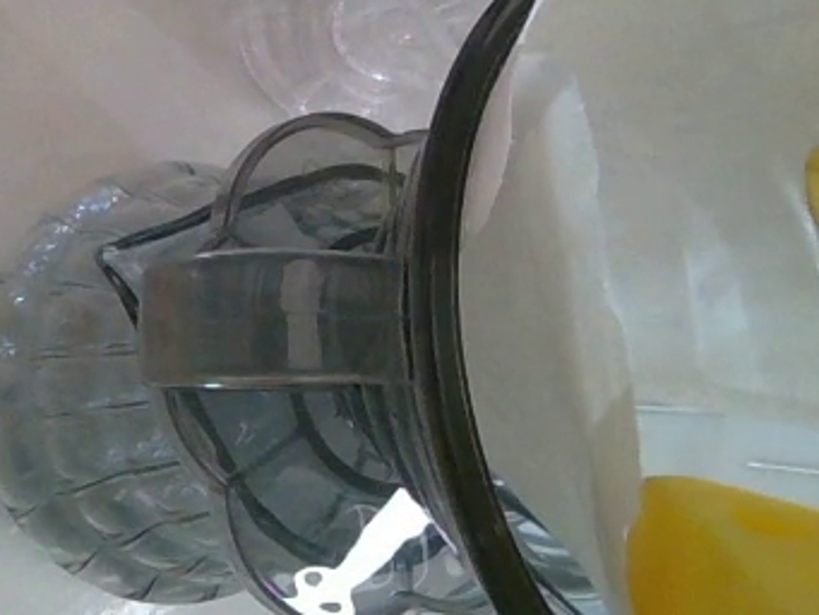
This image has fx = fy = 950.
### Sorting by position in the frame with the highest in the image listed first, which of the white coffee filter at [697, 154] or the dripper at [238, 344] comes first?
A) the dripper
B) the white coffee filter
B

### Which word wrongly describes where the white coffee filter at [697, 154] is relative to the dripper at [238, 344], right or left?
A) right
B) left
B

